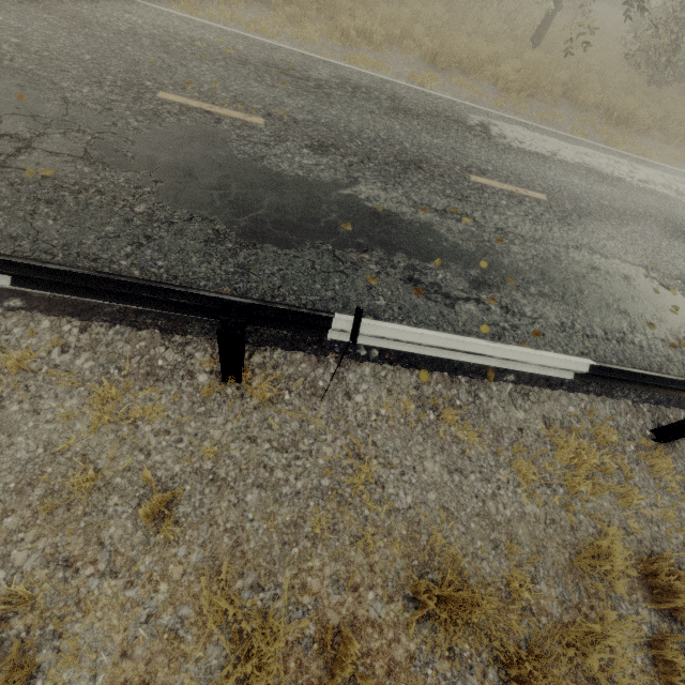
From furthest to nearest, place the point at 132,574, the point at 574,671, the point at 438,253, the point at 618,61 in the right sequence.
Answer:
the point at 618,61
the point at 438,253
the point at 574,671
the point at 132,574

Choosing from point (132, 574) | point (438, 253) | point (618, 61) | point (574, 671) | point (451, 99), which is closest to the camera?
point (132, 574)

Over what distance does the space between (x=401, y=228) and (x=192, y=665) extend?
4.82 meters

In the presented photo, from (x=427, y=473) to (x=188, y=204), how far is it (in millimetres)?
3969

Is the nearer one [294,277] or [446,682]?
[446,682]

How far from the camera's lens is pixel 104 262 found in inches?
135

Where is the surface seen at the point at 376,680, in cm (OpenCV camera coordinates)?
(23, 235, 238)

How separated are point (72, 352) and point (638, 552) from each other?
18.5 ft

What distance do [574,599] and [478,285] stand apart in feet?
11.2

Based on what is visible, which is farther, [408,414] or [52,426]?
[408,414]

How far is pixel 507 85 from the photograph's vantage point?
9.53 m

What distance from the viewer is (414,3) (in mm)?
11391

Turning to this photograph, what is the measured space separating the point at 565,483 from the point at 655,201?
747cm

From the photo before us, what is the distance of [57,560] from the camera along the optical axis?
2314mm

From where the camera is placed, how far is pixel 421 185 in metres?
5.45

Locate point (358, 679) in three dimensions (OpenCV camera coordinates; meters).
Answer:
(0.10, 2.22, 2.26)

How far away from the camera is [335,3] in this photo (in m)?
9.51

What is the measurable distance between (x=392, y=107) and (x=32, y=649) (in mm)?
8541

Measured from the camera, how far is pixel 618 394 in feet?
14.1

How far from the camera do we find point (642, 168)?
855 centimetres

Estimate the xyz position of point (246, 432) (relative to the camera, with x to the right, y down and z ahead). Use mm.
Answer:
(-854, 806, 3053)

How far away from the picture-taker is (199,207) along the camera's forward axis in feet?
13.4

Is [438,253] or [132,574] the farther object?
[438,253]
